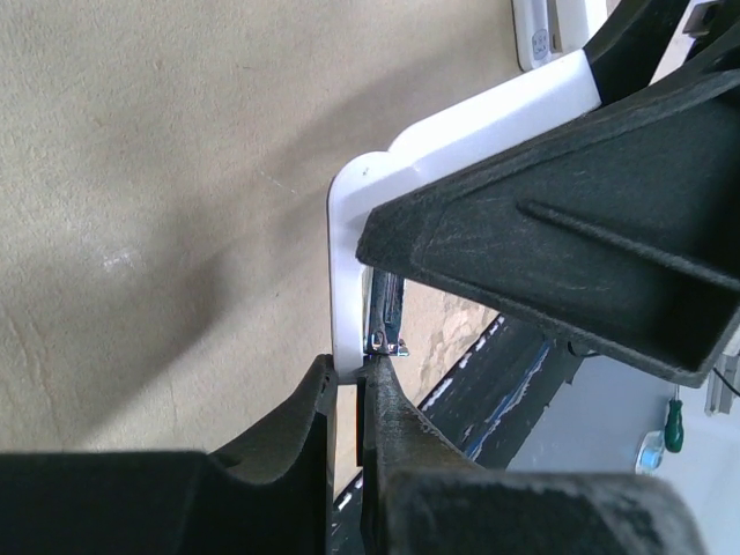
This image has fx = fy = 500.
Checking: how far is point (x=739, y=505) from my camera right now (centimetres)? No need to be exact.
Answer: 220 centimetres.
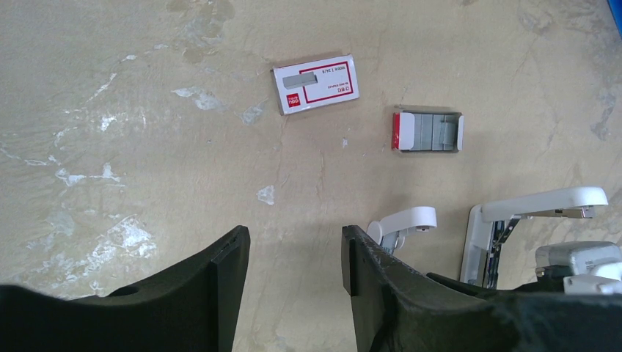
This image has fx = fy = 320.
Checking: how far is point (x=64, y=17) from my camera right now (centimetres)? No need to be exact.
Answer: 22 centimetres.
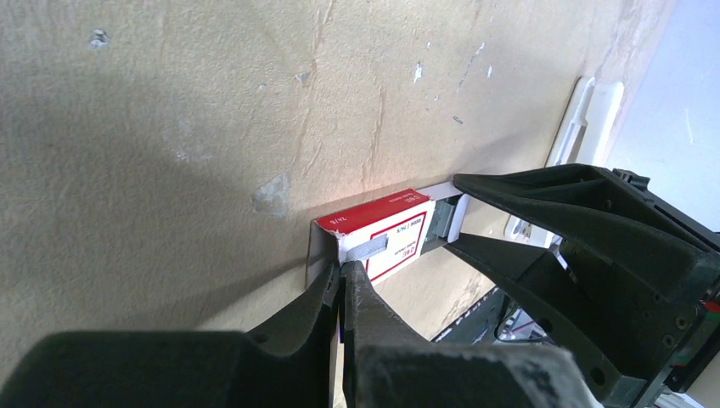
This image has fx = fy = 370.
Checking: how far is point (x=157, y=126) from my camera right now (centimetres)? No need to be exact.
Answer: 9 centimetres.
